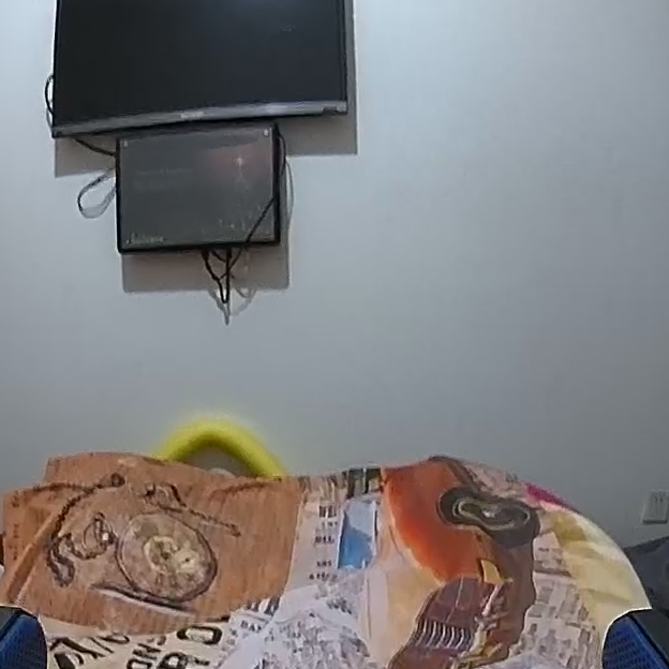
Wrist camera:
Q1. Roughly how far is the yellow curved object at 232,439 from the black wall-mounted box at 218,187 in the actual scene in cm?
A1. 61.9 centimeters.

